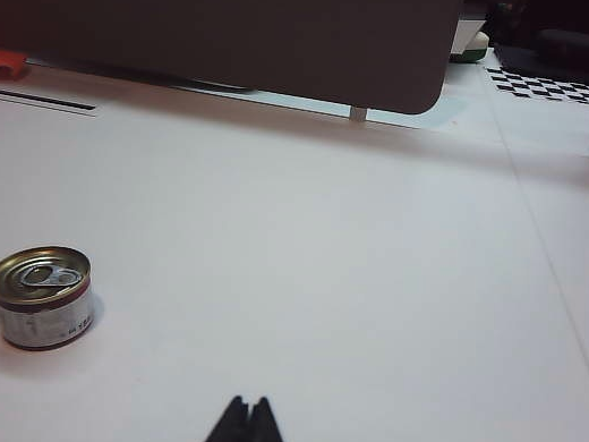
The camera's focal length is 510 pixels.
> Ranking the spot at pixel [387, 59] and the spot at pixel [376, 303] by distance from the camera, which comes out farther?
spot at pixel [387, 59]
> distance from camera to the spot at pixel [361, 351], in inches? Number only.
13.2
> I want to know how far the spot at pixel [492, 170] is from the camera. (Unit: inches) Number only.
24.8
> Next: the spot at pixel [497, 425] or the spot at pixel [227, 87], which is closer to the camera?
spot at pixel [497, 425]
> How far is the spot at pixel [556, 67] from the spot at pixel [227, 87], in inches? Number only.
31.1
